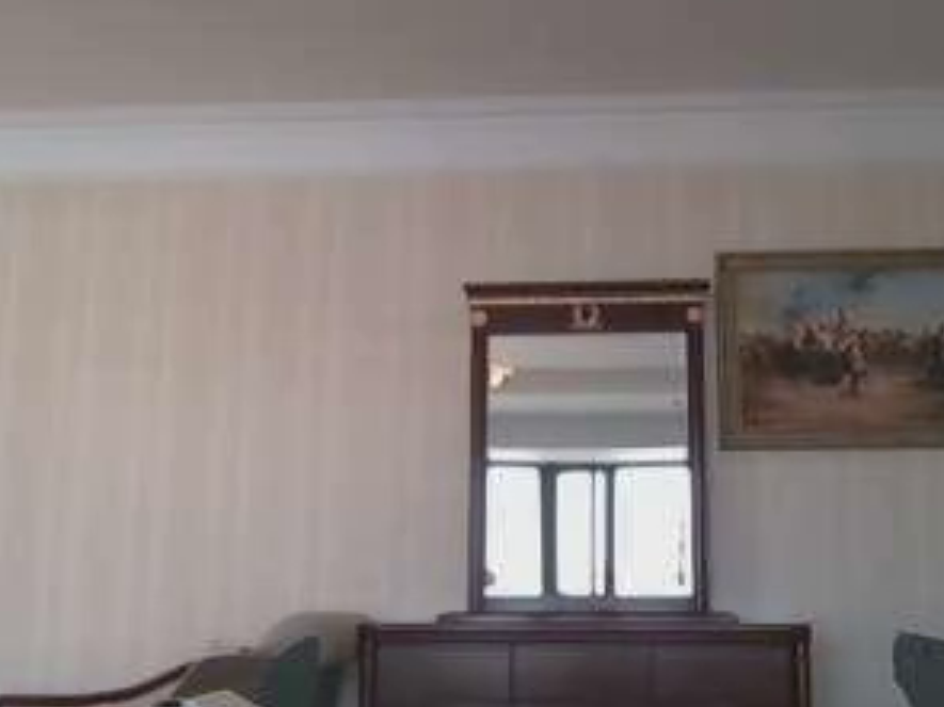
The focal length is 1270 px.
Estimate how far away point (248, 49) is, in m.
3.654
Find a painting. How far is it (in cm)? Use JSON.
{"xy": [843, 347], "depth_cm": 385.4}
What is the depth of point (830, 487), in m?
3.790
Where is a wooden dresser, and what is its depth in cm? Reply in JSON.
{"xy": [459, 689], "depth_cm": 327.4}
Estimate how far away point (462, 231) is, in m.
4.009
